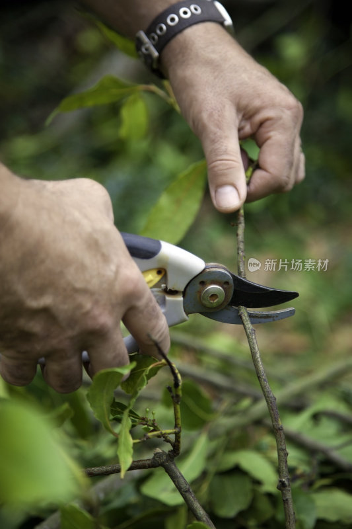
Of the spot at pixel (278, 154) and the thin twig near (174, 398), the one nearer the lens is the thin twig near (174, 398).
In this image, the depth of the pruning shears near (199, 285) is roughly 53.3 centimeters.
Going straight from the curved shear blade near (252, 314) to the thin twig near (174, 398) covers 10.8 centimeters.
Depth-wise, of the spot at pixel (181, 90) and the curved shear blade near (252, 314), the nearer is the curved shear blade near (252, 314).
The distance between the lens and the spot at pixel (189, 13) is 65.2 centimeters.
The depth at the spot at pixel (206, 301) is 53.4 centimeters.
